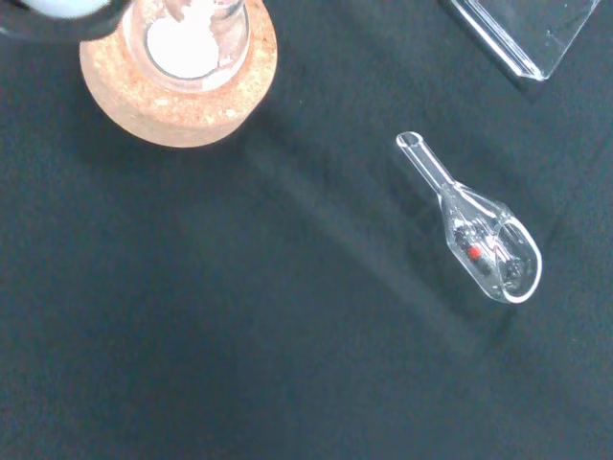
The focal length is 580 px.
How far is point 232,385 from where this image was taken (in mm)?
250

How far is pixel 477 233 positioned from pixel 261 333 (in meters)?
0.124

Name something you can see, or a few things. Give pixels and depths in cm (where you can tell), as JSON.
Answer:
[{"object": "scoop", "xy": [474, 224], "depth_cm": 30.1}, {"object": "cork ring", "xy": [182, 95]}, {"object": "flask", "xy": [188, 39], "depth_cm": 23.7}]

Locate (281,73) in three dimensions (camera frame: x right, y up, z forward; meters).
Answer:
(-0.014, 0.077, 0.287)

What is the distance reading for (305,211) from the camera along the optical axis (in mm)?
279

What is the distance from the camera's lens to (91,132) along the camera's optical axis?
0.807 feet

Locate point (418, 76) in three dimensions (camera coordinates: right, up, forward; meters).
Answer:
(0.059, 0.085, 0.320)

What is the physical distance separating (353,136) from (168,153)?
3.72 inches

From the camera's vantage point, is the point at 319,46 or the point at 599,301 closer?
the point at 319,46

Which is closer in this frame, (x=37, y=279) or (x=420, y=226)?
(x=37, y=279)

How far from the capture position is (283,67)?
28.8 cm

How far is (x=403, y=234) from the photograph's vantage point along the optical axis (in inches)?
11.76

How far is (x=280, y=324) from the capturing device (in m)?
0.264

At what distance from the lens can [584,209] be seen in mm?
352

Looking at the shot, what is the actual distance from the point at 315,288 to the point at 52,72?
0.146 metres

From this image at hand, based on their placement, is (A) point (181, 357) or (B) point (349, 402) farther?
(B) point (349, 402)

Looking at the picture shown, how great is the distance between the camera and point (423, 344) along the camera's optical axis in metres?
0.292

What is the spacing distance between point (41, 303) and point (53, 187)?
46 mm
